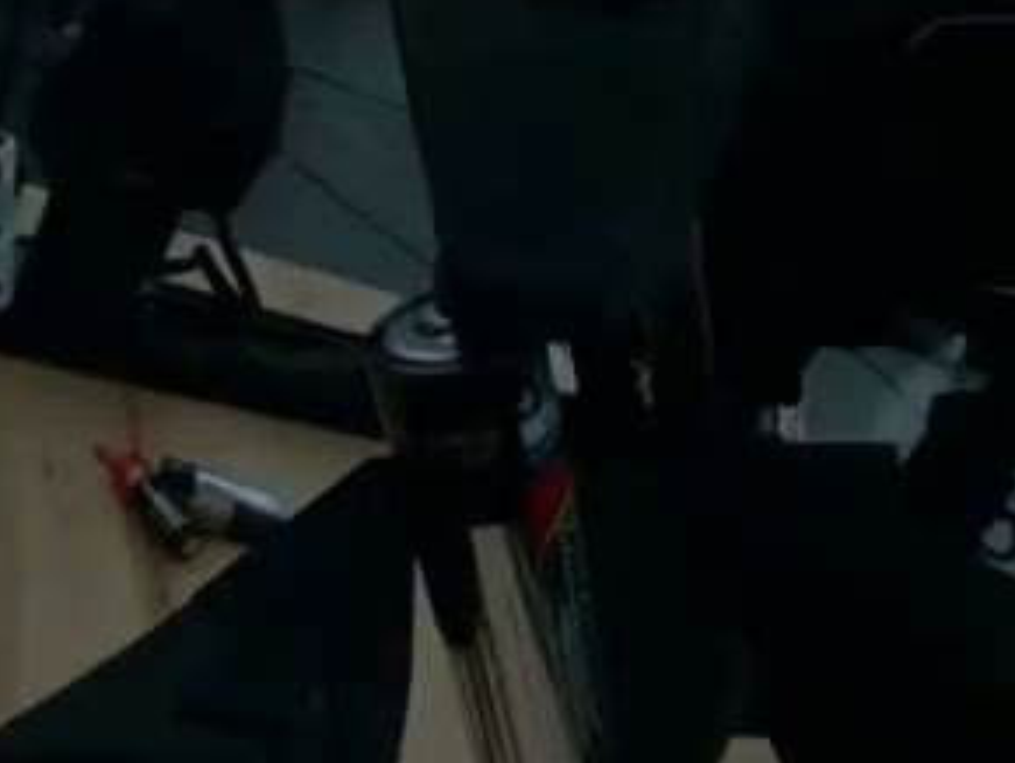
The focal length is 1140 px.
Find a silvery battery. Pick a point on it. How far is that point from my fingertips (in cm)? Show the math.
Where the fingertips would meet: at (575, 514), depth ≈ 11.0 cm
Silvery battery: at (474, 425), depth ≈ 9.0 cm
Forward = object depth - fingertip depth = 9.0 - 11.0 = -2.0 cm
Right of the fingertips ≈ -1.0 cm
Down from the fingertips ≈ -1.0 cm
Total distance = √(forward² + right² + down²) = √((-2.0)² + (-1.0)² + (-1.0)²) = 2.4 cm
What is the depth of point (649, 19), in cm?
10.7
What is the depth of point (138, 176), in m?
0.463
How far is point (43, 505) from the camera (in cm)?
41.5
